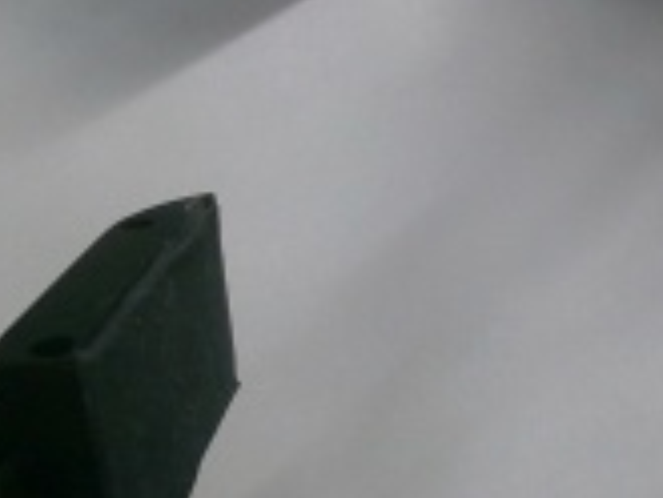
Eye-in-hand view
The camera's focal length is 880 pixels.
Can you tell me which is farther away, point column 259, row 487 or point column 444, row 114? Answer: point column 444, row 114
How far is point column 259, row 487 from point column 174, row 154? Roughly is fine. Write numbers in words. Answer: seven centimetres
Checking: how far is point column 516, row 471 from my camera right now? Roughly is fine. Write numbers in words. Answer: sixteen centimetres
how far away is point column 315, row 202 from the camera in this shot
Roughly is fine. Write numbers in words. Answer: eighteen centimetres
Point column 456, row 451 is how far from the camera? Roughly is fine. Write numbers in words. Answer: sixteen centimetres
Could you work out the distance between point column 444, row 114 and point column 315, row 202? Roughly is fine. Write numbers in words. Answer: four centimetres
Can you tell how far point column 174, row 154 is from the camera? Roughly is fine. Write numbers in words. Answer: eighteen centimetres
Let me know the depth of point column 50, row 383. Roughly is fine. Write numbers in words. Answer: seven centimetres
